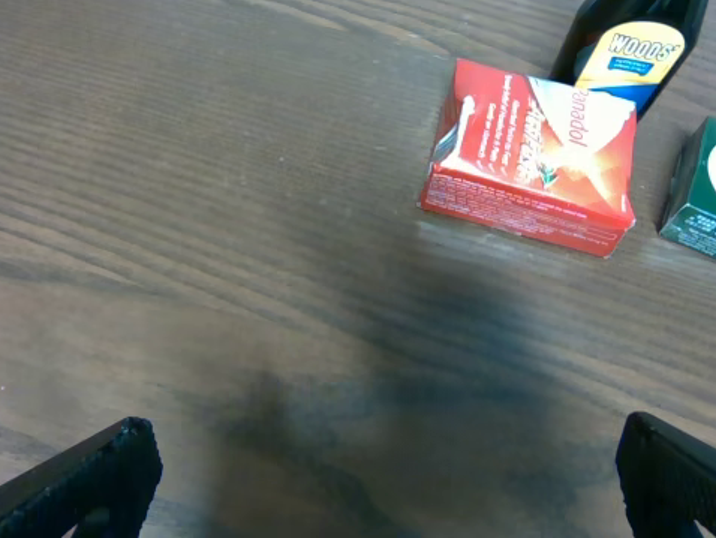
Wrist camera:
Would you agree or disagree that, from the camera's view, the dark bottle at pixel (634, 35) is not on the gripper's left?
Agree

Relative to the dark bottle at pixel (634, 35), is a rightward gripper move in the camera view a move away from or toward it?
Toward

